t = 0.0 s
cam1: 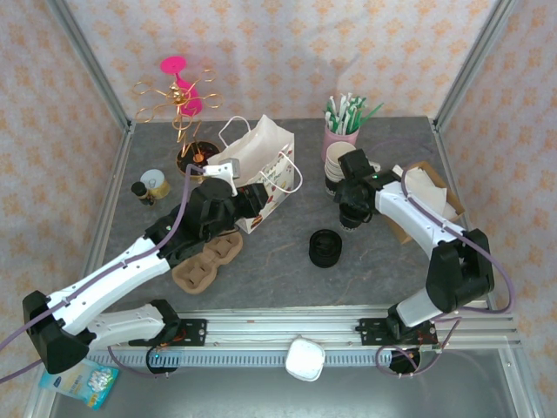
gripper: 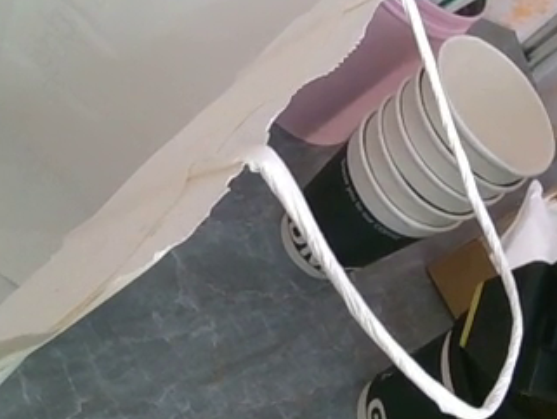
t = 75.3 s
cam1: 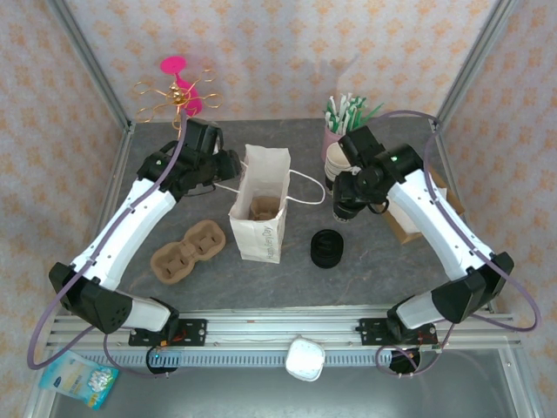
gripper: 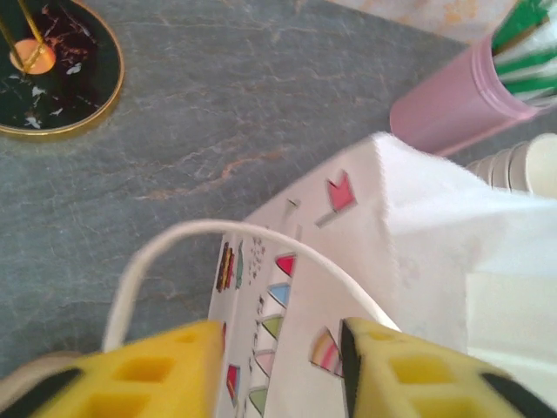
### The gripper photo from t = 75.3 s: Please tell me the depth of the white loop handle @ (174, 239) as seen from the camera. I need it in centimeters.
Maybe 34.0 centimetres.

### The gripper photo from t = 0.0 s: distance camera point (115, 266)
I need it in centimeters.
It's 11.7 centimetres away.

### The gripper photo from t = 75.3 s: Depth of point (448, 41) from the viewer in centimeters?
56.6 centimetres, roughly.

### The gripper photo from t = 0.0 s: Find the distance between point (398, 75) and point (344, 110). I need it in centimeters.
About 5.2 centimetres apart.

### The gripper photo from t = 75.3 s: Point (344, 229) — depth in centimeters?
Depth: 13.5 centimetres.

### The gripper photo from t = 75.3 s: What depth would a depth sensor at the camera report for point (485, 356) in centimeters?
I'd estimate 19.2 centimetres.

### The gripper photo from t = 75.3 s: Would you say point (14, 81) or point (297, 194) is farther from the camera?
My answer is point (14, 81).

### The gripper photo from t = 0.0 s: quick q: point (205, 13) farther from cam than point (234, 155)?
yes

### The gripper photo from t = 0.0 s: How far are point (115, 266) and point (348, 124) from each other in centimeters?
Looks like 41.4 centimetres.

